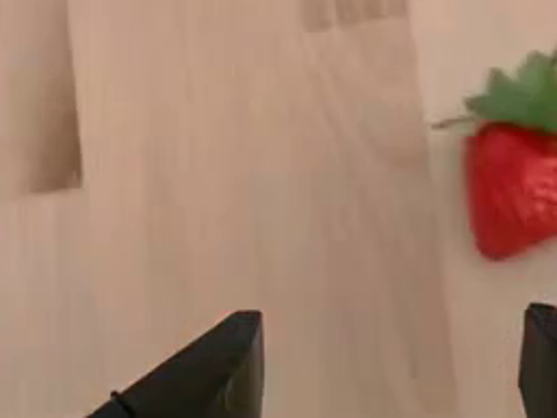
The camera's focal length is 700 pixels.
(1) Can you tell me which is farther away, the toy strawberry at (536, 183) or the point at (319, 237)?
Solution: point at (319, 237)
(2) If I'm looking through this camera, how far away is the point at (81, 74)? (Unit: centimeters) Number only.
Solution: 19.4
(3) the depth at the point at (100, 76)? (Unit: centimeters) Number only.
Solution: 19.3
(4) i need the depth for the point at (278, 319)
(Unit: centimeters) Number only.
Solution: 17.6
(5) depth of the point at (198, 61)
(Unit: centimeters) Number only.
Solution: 18.6
(6) depth of the point at (445, 163)
(Unit: centimeters) Number only.
Solution: 16.9
(7) I'd like the distance from the camera to the point at (302, 304). (Unit: centimeters) Number only.
Solution: 17.5
(8) How far apart, point to point, are the toy strawberry at (536, 183) and the point at (302, 304)? (Unit: centimeters) Number only.
Solution: 6.5
